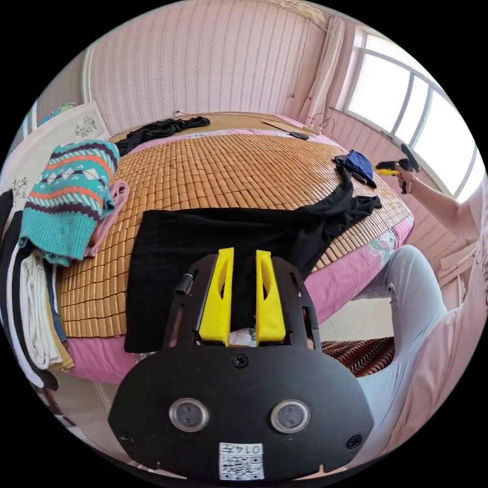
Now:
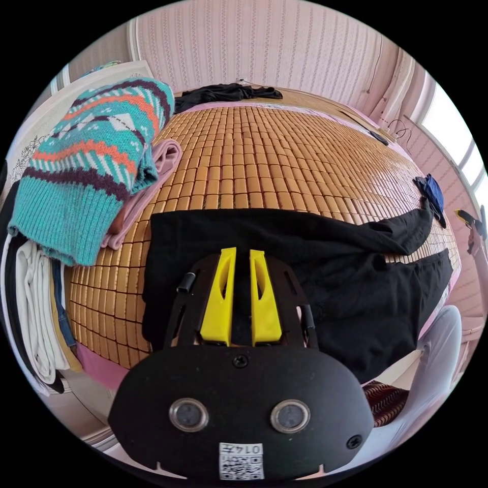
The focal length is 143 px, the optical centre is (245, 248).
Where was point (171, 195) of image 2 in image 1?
[126, 216]
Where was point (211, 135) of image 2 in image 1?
[148, 172]
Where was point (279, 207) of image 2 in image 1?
[189, 208]
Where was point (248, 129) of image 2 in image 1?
[174, 161]
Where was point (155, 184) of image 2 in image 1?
[114, 212]
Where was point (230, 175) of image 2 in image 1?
[160, 197]
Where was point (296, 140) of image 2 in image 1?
[210, 160]
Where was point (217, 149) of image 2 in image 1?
[152, 181]
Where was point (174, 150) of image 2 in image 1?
[123, 187]
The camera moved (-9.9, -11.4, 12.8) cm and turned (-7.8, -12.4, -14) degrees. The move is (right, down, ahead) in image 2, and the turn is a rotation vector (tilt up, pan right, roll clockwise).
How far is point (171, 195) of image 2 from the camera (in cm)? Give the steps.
Match in image 1: (126, 216)
Lens distortion: too large to triangulate
Depth by eye ≈ 25.7 cm
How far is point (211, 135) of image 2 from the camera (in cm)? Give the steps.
Match in image 1: (148, 172)
Lens distortion: too large to triangulate
Depth by eye ≈ 35.2 cm
